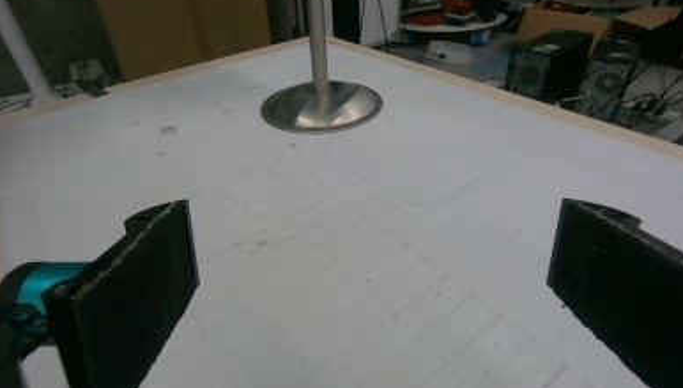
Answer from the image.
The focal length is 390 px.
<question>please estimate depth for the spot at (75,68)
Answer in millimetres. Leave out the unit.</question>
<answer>2293</answer>
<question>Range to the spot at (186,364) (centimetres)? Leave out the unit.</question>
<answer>20.4</answer>
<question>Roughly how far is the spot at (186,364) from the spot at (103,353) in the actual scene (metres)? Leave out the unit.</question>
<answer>0.164</answer>
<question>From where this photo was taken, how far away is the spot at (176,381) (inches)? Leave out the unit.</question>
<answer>7.7</answer>
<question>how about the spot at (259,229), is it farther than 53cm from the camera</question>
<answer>no</answer>
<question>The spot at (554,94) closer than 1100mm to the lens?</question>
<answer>no</answer>
